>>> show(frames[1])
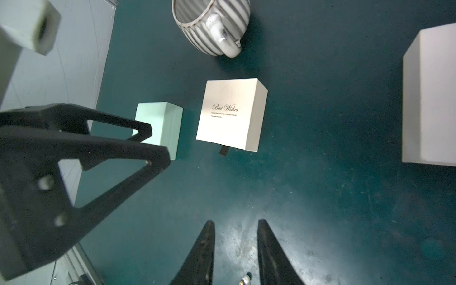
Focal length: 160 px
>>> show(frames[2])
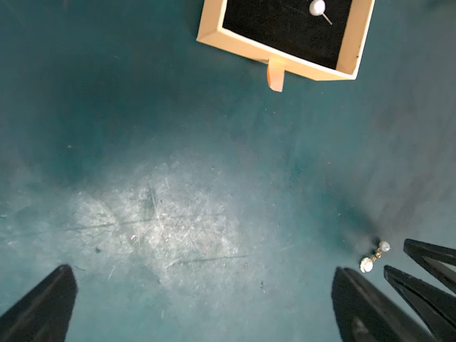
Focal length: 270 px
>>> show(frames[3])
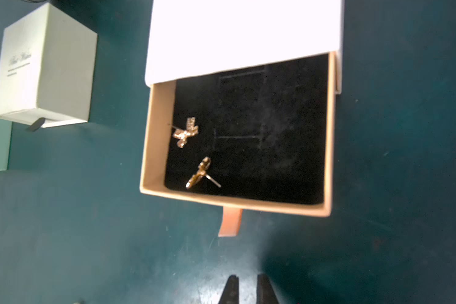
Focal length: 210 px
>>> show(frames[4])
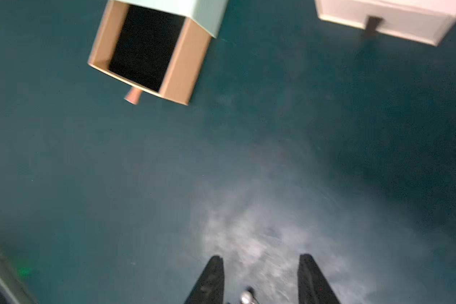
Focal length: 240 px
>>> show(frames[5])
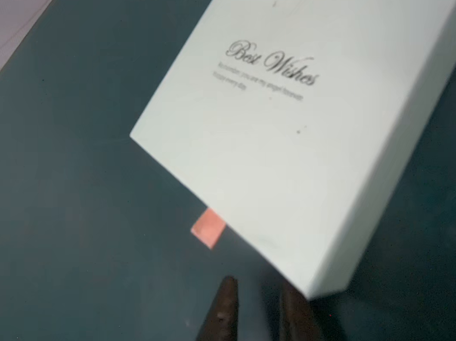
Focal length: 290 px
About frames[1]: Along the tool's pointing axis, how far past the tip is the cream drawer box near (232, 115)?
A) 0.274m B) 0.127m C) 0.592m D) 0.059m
B
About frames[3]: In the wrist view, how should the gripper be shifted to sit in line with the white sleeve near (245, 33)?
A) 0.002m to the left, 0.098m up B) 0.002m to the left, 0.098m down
A
